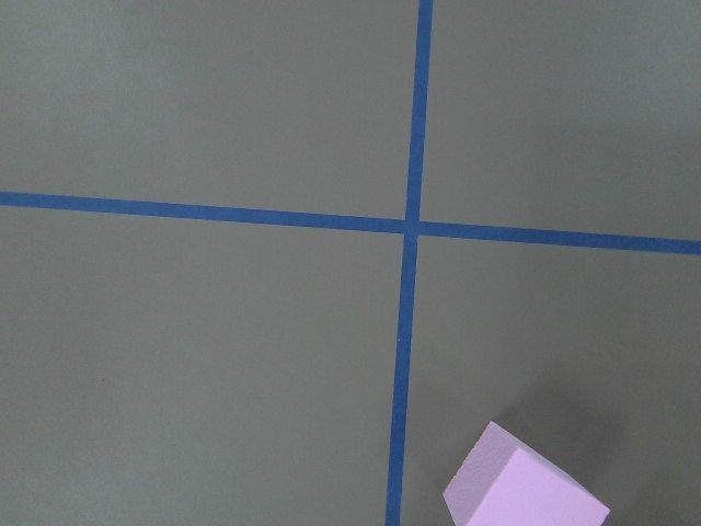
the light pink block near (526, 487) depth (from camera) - 0.29 meters
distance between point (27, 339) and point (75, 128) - 0.15 meters
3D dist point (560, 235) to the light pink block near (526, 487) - 0.17 meters
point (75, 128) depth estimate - 0.37 meters
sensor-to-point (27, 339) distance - 0.36 meters
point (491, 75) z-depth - 0.36 meters
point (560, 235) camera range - 0.36 meters
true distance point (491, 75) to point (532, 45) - 0.04 meters
